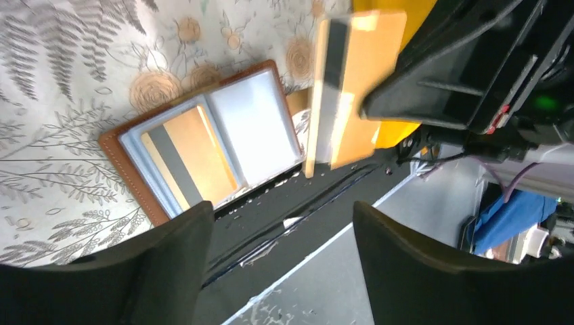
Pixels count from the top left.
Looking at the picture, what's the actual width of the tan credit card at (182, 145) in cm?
5.3
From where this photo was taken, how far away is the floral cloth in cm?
19.4
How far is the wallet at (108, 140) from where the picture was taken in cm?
20.3
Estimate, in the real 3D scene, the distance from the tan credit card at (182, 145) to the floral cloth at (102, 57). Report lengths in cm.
7.9
